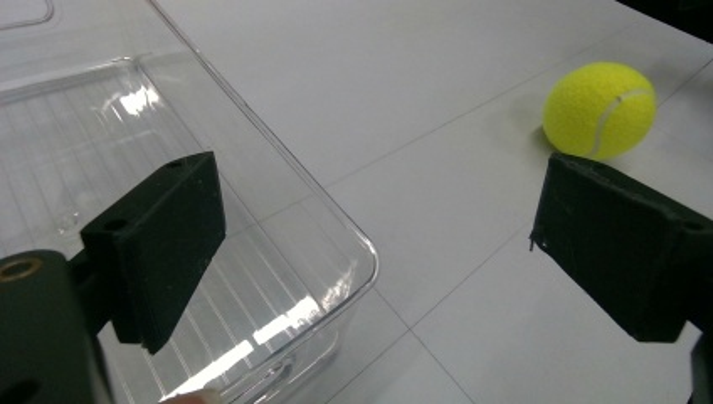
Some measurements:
[INFO] the spot at (x=357, y=81) behind the spot at (x=653, y=204) (depth) (millimeters): 224
[INFO] deeper object, the spot at (x=126, y=110) vs the spot at (x=602, y=226): spot at (x=126, y=110)
[INFO] the spot at (x=290, y=381) compared to the spot at (x=323, y=83), nearer: spot at (x=290, y=381)
